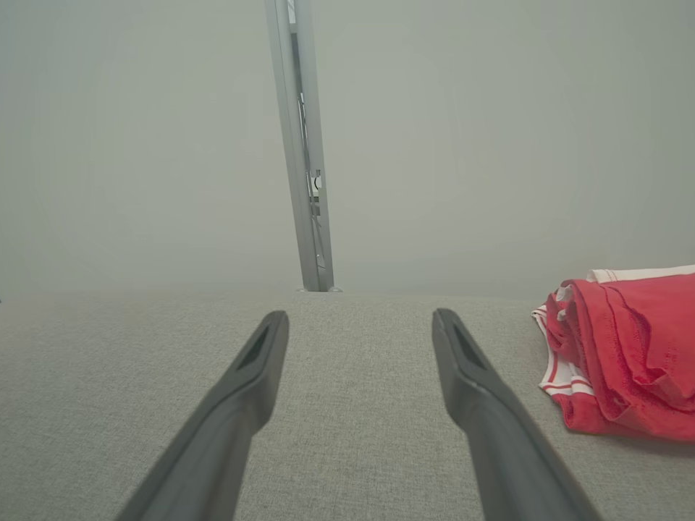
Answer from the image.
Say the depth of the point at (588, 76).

The camera is 59.1 centimeters from the point at (588, 76).

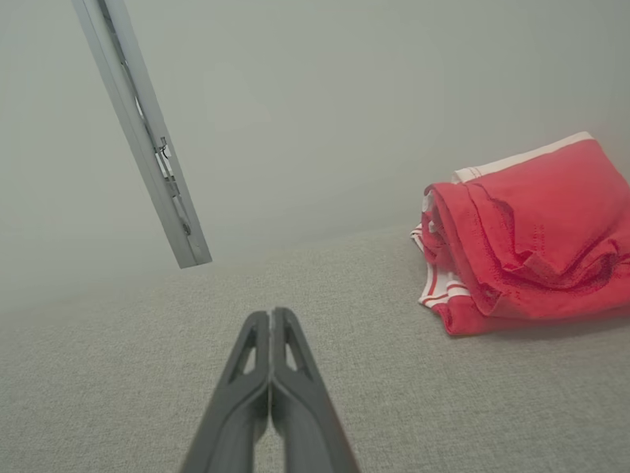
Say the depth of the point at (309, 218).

The camera is 78.1 centimeters from the point at (309, 218).

